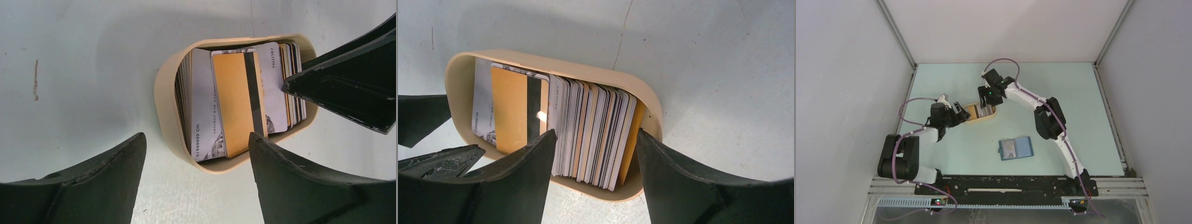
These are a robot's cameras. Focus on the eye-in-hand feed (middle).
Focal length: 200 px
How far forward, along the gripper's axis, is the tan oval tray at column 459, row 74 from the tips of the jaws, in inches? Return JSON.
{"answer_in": 2.2}
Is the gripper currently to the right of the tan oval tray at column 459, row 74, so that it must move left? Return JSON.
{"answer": true}
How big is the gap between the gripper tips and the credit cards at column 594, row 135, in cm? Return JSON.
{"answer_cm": 0.2}
